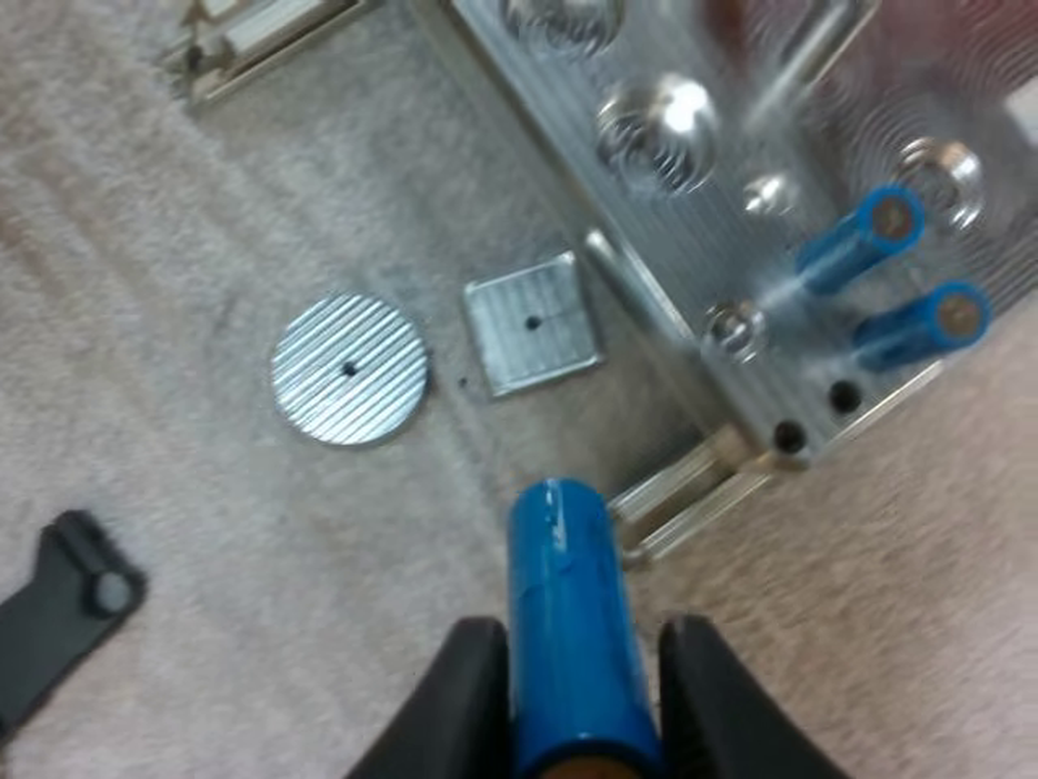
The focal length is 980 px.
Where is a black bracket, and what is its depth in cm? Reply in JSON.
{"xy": [85, 591], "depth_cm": 32.6}
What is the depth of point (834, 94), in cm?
32.1
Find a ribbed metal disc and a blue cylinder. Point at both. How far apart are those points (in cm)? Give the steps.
Ribbed metal disc: pixel (351, 364), depth ≈ 32.6 cm
Blue cylinder: pixel (884, 226), depth ≈ 26.9 cm
Difference in the image plane ≈ 15.9 cm
Depth difference = 32.6 - 26.9 = 5.7 cm
Total distance = √(difference in the image plane² + depth difference²) = √(15.9² + 5.7²) = 16.9 cm
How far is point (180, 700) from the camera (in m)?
0.335
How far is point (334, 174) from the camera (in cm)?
36.0
